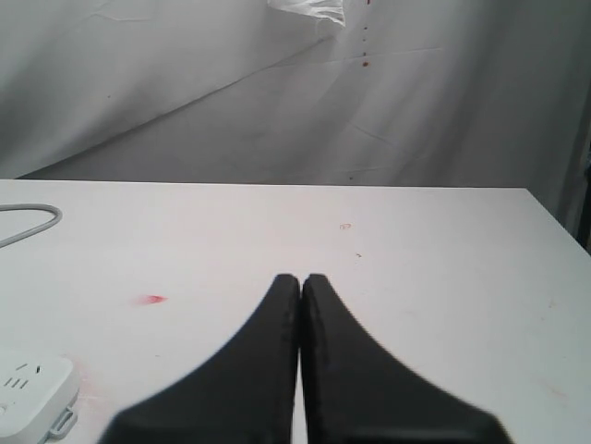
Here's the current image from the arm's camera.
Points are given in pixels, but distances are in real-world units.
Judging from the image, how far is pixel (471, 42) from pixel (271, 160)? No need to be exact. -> about 46 centimetres
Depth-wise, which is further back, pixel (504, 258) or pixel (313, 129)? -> pixel (313, 129)
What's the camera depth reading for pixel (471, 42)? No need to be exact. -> about 88 centimetres
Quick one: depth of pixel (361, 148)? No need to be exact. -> about 98 centimetres
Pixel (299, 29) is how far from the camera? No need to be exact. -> about 87 centimetres
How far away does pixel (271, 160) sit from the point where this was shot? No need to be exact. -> about 100 centimetres
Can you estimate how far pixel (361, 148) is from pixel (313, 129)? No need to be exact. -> about 11 centimetres
